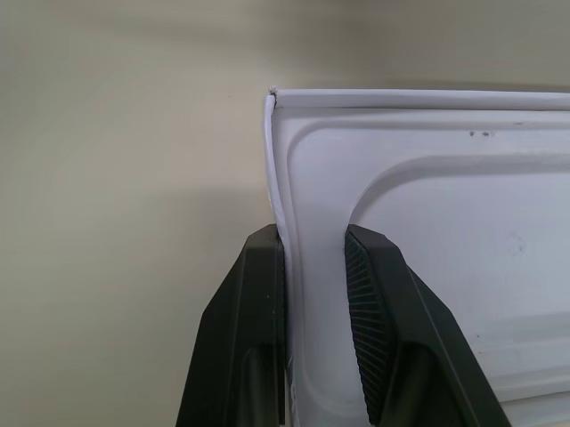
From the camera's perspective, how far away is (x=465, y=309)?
0.102 meters

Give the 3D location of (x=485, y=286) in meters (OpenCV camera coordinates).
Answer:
(0.062, 0.022, 0.105)

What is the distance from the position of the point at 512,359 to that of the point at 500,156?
0.205ft

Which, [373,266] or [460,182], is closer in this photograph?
[373,266]

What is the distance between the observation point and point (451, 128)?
111 mm

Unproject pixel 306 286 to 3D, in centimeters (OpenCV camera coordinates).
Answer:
(0.7, 1.9, 9.0)

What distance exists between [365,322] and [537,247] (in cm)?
7.7

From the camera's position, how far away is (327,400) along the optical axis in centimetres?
8.6

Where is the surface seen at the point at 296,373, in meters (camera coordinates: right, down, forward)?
(0.004, 0.039, 0.086)

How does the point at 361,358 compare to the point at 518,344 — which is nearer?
the point at 361,358

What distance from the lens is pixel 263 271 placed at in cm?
7.0

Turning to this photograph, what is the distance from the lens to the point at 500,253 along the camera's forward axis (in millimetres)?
109

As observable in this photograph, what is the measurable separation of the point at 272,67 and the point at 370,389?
0.332ft

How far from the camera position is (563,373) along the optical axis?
0.100 metres

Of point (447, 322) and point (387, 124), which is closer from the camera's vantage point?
point (447, 322)

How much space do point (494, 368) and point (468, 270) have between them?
28mm

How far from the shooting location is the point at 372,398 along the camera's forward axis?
0.068 m

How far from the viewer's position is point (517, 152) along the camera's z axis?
0.114m

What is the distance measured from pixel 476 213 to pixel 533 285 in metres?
0.027

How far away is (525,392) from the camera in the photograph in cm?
9.7
